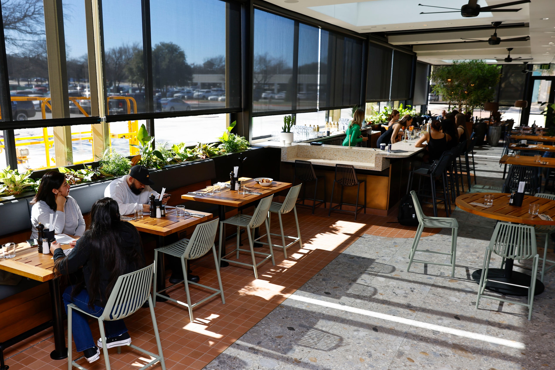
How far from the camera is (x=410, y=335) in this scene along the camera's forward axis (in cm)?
366

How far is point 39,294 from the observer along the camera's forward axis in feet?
11.7

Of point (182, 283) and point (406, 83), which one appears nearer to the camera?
point (182, 283)

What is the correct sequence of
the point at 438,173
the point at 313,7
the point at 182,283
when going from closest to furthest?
the point at 182,283, the point at 438,173, the point at 313,7

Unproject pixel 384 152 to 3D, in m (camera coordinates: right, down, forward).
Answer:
(1.76, -0.53, 7.18)

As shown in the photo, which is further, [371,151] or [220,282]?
[371,151]

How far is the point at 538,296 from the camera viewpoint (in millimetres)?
4417

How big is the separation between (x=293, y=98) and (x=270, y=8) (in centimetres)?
186

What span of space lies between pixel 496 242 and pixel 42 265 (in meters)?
3.79

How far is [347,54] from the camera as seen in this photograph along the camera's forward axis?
1093 cm

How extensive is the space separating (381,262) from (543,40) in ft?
27.5

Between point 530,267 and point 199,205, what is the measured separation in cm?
405

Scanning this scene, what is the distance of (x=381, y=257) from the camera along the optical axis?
5407 mm

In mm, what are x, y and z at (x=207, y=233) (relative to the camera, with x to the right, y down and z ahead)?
(-631, 440, 3928)

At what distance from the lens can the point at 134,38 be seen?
208 inches

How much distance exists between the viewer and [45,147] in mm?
4782

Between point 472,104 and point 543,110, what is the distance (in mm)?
2721

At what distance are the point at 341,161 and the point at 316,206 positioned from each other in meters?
0.90

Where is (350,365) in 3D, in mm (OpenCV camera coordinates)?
(542, 1339, 3239)

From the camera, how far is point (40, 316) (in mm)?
3613

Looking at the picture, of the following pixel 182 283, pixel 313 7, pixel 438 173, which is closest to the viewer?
pixel 182 283

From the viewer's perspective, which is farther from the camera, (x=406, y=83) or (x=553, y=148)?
(x=406, y=83)

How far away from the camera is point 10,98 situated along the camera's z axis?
13.3 feet
